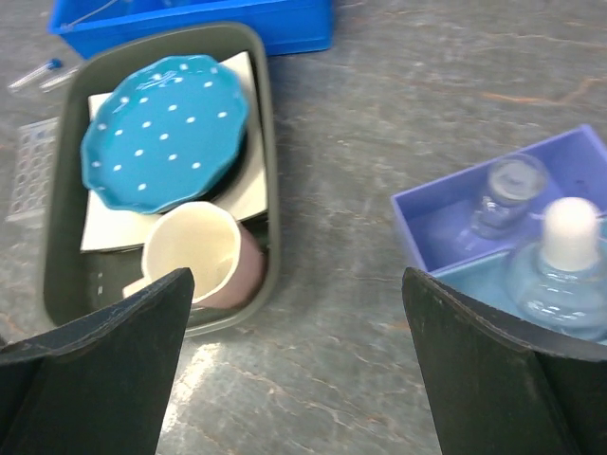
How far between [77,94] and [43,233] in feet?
0.595

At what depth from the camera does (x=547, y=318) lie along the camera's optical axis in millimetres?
255

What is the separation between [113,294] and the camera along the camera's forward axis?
1.362 feet

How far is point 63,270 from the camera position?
392mm

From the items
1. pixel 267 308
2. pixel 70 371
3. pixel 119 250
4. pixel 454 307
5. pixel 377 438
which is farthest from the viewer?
pixel 119 250

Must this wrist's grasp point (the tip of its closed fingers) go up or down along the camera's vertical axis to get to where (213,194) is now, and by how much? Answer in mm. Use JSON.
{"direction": "up", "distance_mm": 55}

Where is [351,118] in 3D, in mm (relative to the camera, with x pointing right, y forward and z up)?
(57, 427, 127)

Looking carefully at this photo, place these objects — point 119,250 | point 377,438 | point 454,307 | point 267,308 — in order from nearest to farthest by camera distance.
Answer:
point 454,307 < point 377,438 < point 267,308 < point 119,250

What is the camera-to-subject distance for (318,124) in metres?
0.434

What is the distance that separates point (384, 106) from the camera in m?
0.423

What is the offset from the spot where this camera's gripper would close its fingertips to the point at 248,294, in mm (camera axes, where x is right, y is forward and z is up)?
(-45, 180, -38)

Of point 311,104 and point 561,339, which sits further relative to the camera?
point 311,104

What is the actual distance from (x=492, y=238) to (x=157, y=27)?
43.9 centimetres

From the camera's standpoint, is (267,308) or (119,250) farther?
(119,250)

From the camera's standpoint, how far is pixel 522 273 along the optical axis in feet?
0.879

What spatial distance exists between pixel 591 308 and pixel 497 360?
0.703 feet

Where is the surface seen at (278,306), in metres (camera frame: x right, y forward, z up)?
(-0.024, 0.379, -0.080)

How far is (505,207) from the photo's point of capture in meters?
0.295

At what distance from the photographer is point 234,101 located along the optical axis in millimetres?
395

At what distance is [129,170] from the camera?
0.403m

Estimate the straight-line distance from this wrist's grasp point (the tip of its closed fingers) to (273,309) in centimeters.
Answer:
24.0

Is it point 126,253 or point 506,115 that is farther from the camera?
point 126,253

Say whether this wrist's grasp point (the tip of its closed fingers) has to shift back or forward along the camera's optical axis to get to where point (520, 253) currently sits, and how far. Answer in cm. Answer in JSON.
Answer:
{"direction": "forward", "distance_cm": 12.1}

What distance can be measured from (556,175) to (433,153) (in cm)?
11.5

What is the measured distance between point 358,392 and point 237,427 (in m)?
0.121

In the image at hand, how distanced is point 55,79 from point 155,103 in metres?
0.238

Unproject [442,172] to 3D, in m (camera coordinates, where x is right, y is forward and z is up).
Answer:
(0.147, 0.387, 0.058)
